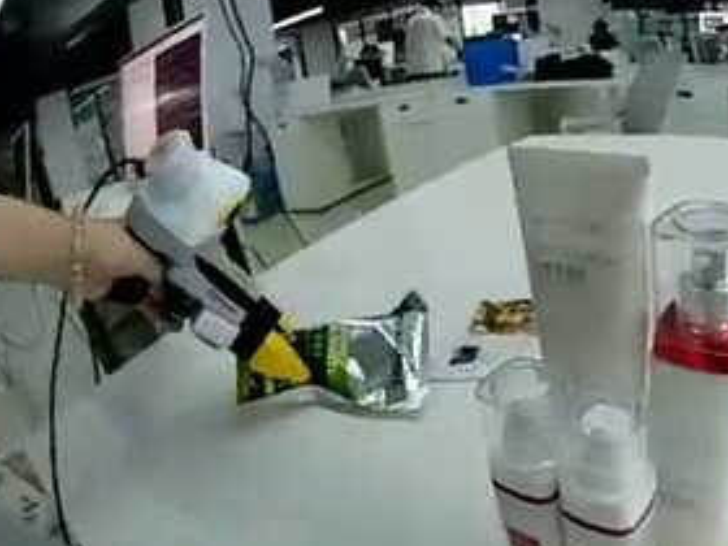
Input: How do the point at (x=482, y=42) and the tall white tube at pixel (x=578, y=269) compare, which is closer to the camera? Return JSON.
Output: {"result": "tall white tube at pixel (x=578, y=269)"}
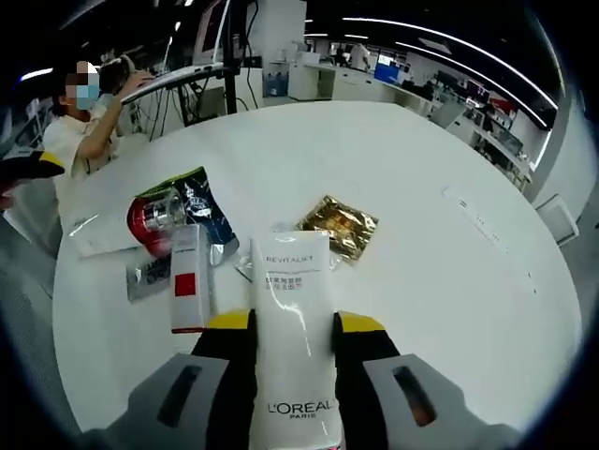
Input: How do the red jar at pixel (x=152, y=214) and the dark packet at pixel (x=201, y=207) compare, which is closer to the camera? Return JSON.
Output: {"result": "red jar"}
